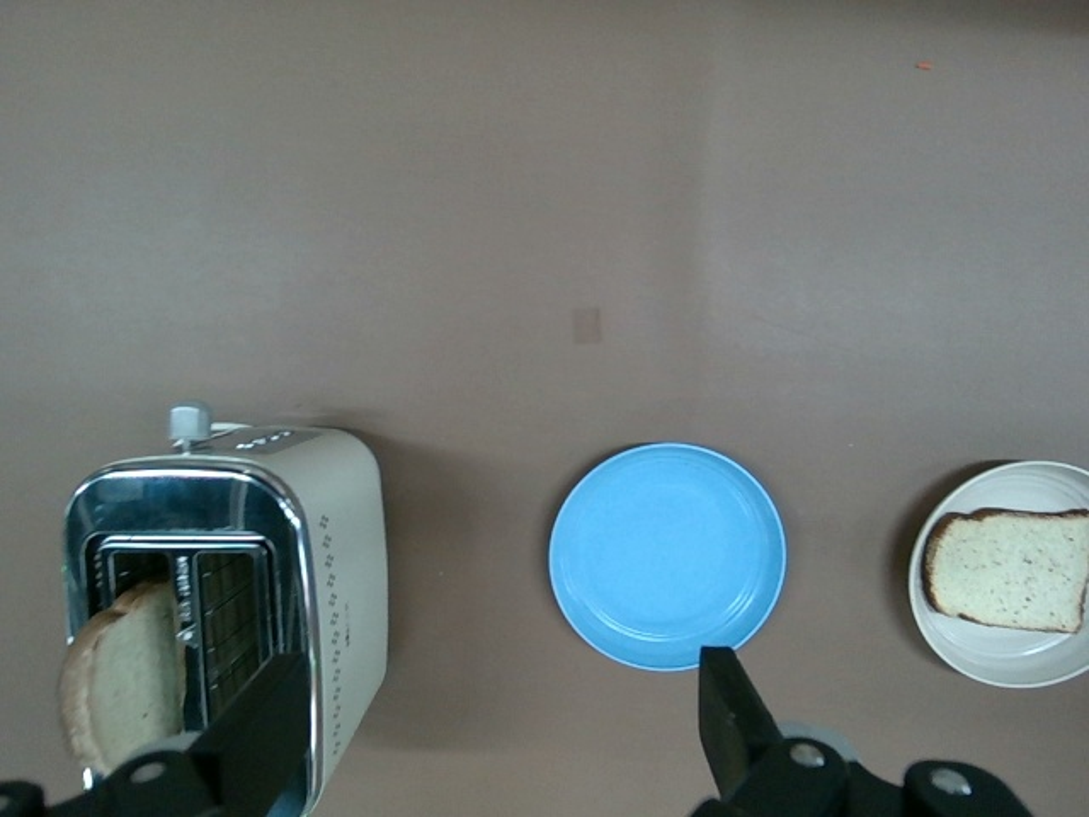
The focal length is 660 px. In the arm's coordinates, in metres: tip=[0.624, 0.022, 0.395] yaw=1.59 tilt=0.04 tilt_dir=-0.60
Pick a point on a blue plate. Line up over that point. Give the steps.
Blue plate: at (667, 552)
Spot straight below the gripper: (550, 429)
Offset right in the image ≈ 0.100 m
Offset up in the image ≈ -0.106 m
Image right, in the arm's axes = (cos(yaw), sin(yaw)) = (cos(1.59), sin(1.59)) = (-0.019, 1.000)
Image up, in the arm's axes = (-sin(yaw), cos(yaw)) = (-1.000, -0.019)
Move = offset right * image right + offset up * image up = 0.100 * (-0.019, 1.000) + (-0.106) * (-1.000, -0.019) = (0.104, 0.102) m
Goal = tip + move = (0.624, 0.022) + (0.104, 0.102) = (0.728, 0.124) m
Length of the move = sqrt(0.104^2 + 0.102^2) = 0.146 m
Lined up already (within 0.02 m)? 0.146 >= 0.02, so no
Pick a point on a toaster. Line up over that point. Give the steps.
Toaster: at (259, 519)
Spot straight below the gripper: (550, 429)
Offset right in the image ≈ -0.170 m
Offset up in the image ≈ -0.025 m
Image right, in the arm's axes = (cos(yaw), sin(yaw)) = (cos(1.59), sin(1.59)) = (-0.019, 1.000)
Image up, in the arm's axes = (-sin(yaw), cos(yaw)) = (-1.000, -0.019)
Move = offset right * image right + offset up * image up = -0.170 * (-0.019, 1.000) + (-0.025) * (-1.000, -0.019) = (0.028, -0.170) m
Goal = tip + move = (0.624, 0.022) + (0.028, -0.170) = (0.652, -0.148) m
Length of the move = sqrt(0.028^2 + (-0.170)^2) = 0.172 m
Lined up already (within 0.02 m)? 0.172 >= 0.02, so no
